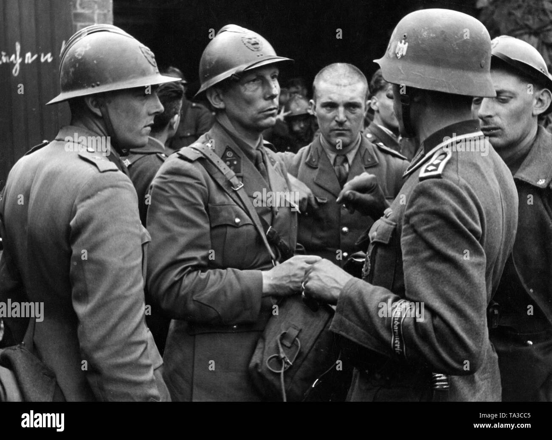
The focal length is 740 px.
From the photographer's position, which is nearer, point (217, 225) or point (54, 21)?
point (217, 225)

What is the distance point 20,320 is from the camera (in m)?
2.82

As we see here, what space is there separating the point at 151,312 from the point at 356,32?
6115 mm

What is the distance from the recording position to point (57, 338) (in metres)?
2.62

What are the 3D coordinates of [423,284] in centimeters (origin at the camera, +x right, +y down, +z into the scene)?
(49, 21, 244)

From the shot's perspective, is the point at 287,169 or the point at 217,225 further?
the point at 287,169

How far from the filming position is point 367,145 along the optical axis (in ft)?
16.4

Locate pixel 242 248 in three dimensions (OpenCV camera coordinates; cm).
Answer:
(-16, 13, 341)

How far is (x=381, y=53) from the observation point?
8977mm

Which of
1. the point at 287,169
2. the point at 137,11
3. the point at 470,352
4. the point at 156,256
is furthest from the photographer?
the point at 137,11

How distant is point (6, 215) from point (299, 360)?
1363mm

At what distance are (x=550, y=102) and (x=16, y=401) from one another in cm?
297

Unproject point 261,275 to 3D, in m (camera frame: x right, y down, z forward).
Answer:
(-0.06, 0.25, 3.35)

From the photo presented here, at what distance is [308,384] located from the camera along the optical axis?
322cm

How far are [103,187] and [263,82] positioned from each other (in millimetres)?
1342

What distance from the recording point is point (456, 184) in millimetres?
2480

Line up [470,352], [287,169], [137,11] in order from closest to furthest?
[470,352]
[287,169]
[137,11]

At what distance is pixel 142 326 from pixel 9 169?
3.33 m

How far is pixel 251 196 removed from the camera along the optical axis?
352 centimetres

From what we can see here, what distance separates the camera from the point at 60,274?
2.57 metres

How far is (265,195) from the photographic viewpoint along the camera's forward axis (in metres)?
3.59

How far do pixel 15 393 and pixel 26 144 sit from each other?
3.42 metres
